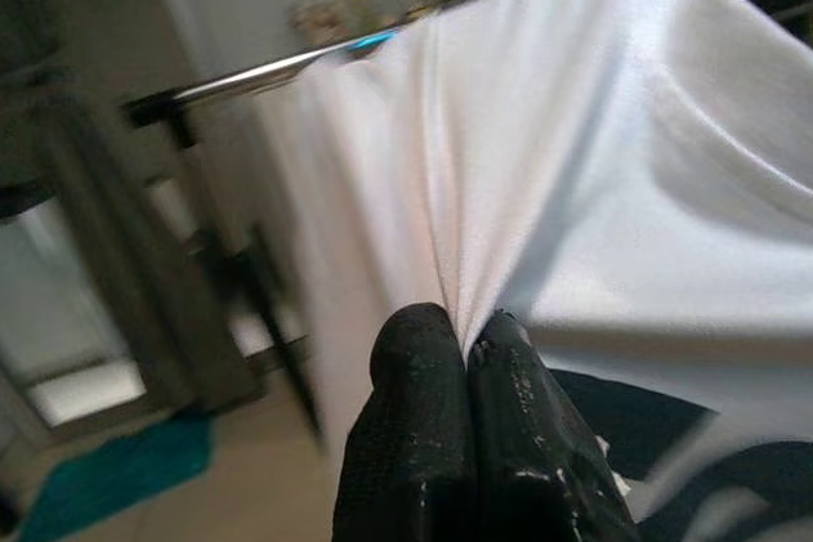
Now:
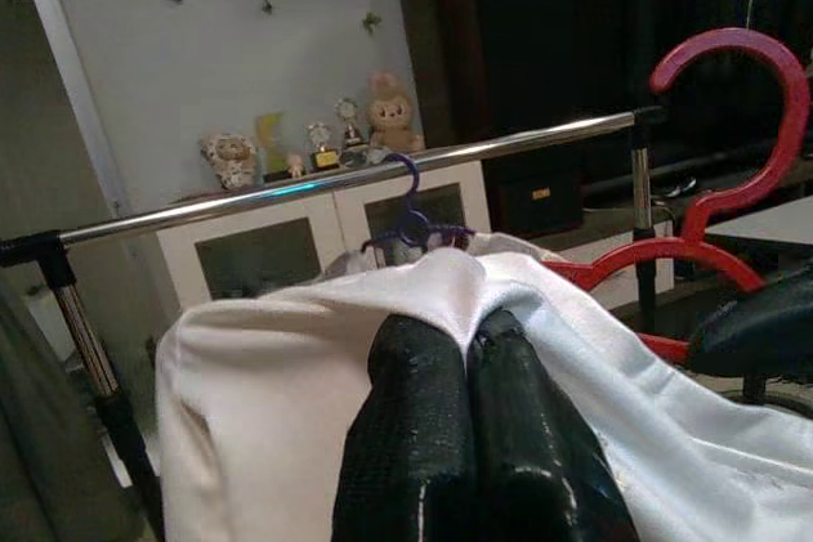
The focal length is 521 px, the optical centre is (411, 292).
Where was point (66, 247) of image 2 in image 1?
[183, 108]
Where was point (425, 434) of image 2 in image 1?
on the gripper
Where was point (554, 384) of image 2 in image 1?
on the gripper
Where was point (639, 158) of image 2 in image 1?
out of view
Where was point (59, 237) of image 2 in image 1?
[178, 98]
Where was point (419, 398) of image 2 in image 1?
on the gripper
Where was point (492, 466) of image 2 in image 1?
on the gripper
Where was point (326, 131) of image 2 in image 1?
out of view
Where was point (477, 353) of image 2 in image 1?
on the gripper
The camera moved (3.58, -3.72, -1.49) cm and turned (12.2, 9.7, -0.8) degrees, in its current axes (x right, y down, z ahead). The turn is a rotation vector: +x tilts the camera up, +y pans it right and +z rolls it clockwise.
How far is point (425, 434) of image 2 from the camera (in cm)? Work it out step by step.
Match in image 1: it moves with the camera, so can't triangulate
Estimated depth: about 6.1 cm
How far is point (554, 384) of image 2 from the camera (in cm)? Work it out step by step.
Match in image 1: it moves with the camera, so can't triangulate
Estimated depth: about 7.3 cm
